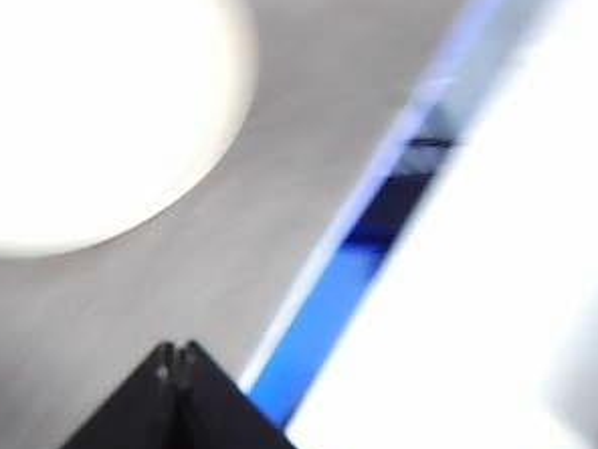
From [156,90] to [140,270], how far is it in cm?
9.8

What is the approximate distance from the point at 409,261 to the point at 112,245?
145mm

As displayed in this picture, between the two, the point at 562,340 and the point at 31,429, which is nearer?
the point at 31,429

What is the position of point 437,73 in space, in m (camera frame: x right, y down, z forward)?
(0.073, -0.081, 0.502)

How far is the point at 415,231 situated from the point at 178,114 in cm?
13.2

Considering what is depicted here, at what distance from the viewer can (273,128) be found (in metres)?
0.473

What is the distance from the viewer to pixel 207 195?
1.482 ft

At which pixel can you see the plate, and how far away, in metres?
(45, 77), 0.462 metres

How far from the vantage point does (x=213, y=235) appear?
44.3 cm

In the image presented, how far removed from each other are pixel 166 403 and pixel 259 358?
0.317m

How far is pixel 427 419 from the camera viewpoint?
1.415 feet

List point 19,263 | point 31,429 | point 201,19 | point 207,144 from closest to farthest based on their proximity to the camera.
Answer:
point 31,429 → point 19,263 → point 207,144 → point 201,19

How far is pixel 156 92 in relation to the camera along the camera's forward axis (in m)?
0.466

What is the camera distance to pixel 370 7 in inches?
20.25

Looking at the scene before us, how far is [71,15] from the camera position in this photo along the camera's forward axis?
0.480 m

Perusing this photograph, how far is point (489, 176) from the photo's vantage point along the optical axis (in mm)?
489

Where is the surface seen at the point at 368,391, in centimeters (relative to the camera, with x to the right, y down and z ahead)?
(3.1, 7.6, 43.1)

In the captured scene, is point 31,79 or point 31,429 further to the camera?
point 31,79
